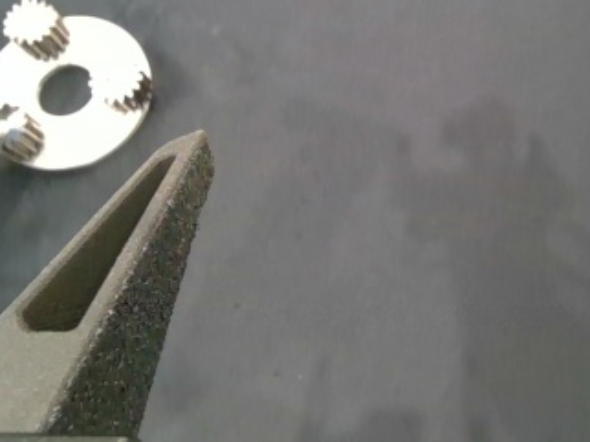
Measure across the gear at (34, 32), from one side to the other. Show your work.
Actual span ≈ 4.0 cm
Edge pixels: (24, 48), (52, 7)
Span in the image = √((52 - 24)² + (48 - 7)²) = 50 px
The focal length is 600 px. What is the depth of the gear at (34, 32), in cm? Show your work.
Distance from the camera = focal length · actual span / span in the image = 600 · 4.0 / 50 = 48.0 cm
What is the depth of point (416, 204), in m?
0.473
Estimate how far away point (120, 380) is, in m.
0.083
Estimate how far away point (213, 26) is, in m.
0.523
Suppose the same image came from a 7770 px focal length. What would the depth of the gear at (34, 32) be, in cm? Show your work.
Distance from the camera = focal length · actual span / span in the image = 7770 · 4.0 / 50 = 621.6 cm
